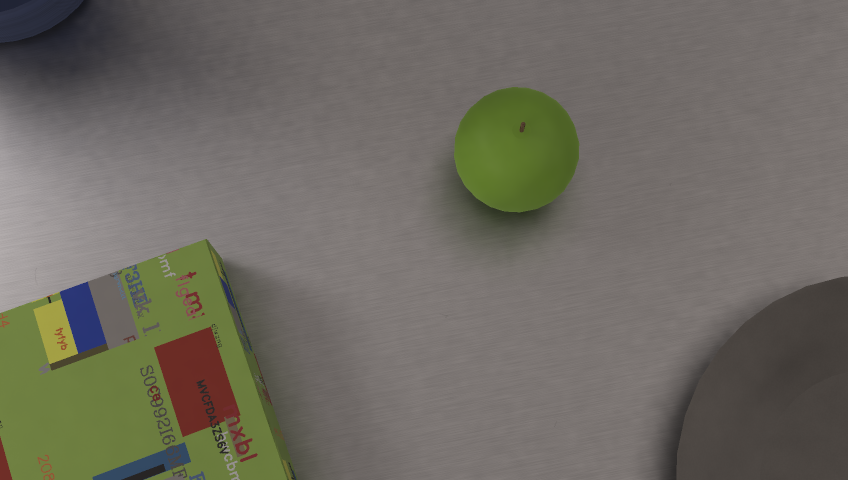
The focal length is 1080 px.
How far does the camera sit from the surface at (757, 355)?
62.0 centimetres
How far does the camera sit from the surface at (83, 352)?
58.5 centimetres
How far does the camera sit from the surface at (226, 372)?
58.3 centimetres
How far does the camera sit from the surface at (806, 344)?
62.7 centimetres
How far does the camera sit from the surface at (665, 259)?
65.1 centimetres
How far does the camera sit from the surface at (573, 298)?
64.5 centimetres
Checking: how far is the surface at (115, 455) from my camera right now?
57.2 centimetres
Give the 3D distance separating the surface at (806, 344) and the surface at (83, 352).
40.9 centimetres
